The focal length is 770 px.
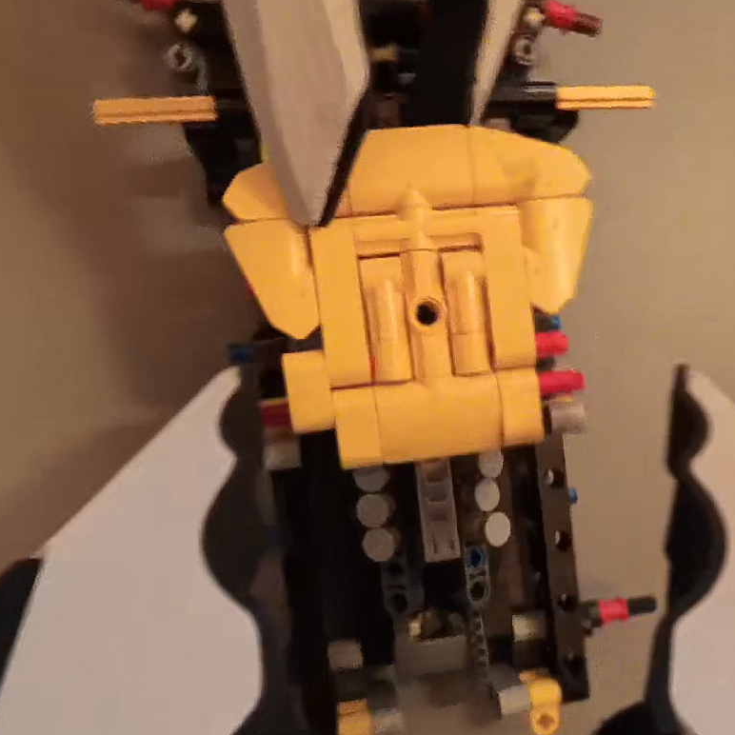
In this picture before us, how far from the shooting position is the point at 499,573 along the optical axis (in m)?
0.19

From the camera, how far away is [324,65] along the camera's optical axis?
5.03 inches

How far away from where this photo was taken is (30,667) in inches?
3.09

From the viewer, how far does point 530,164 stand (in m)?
0.15

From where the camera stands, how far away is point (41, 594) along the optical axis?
0.09 m

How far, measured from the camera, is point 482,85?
0.15 metres

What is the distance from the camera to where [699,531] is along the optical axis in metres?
0.09

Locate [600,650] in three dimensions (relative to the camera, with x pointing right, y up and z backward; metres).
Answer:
(0.070, -0.084, -0.210)

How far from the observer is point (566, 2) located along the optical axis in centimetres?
22.0

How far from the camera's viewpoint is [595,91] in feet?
0.57
